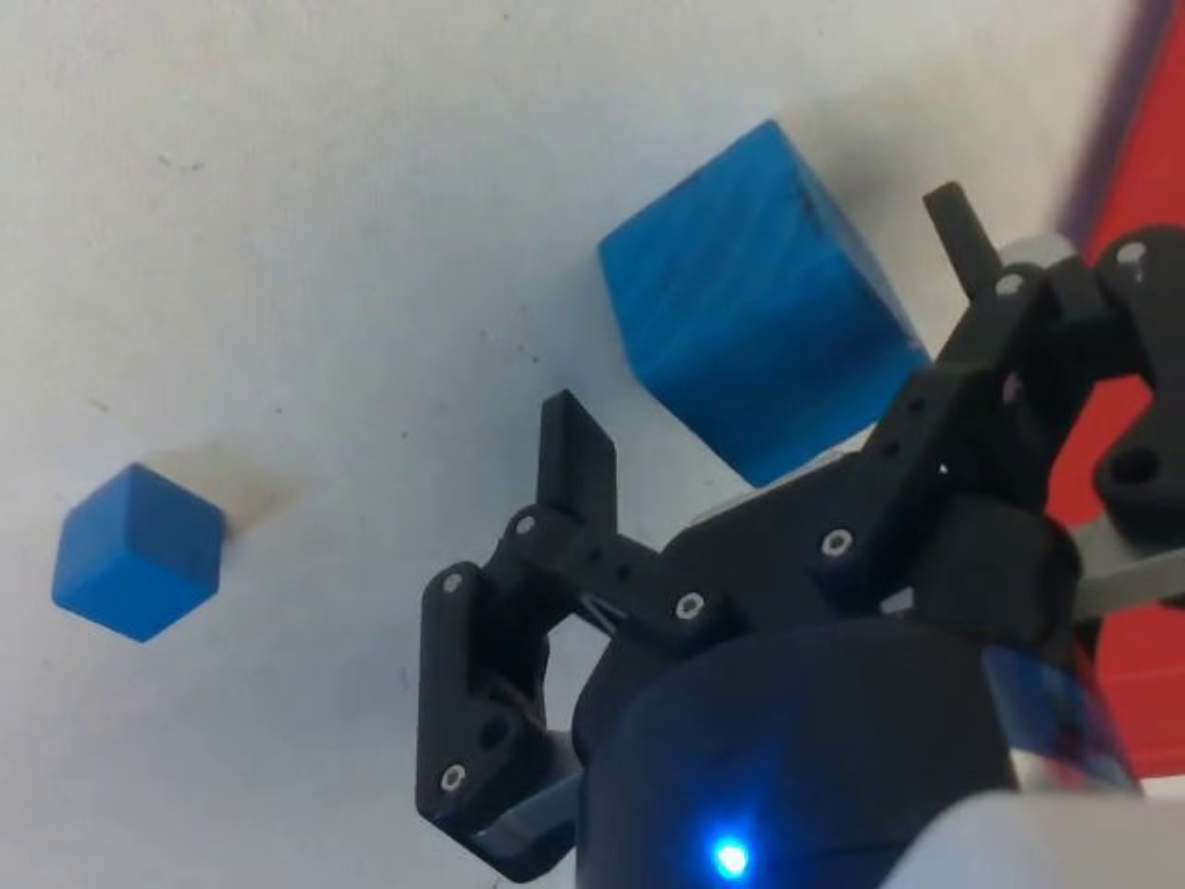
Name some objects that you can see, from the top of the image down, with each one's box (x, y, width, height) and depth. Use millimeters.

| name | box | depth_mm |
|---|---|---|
| red tray | [1048, 9, 137, 769] | 427 |
| blue wooden cube | [600, 122, 328, 363] | 221 |
| blue wooden cube | [52, 465, 172, 178] | 275 |

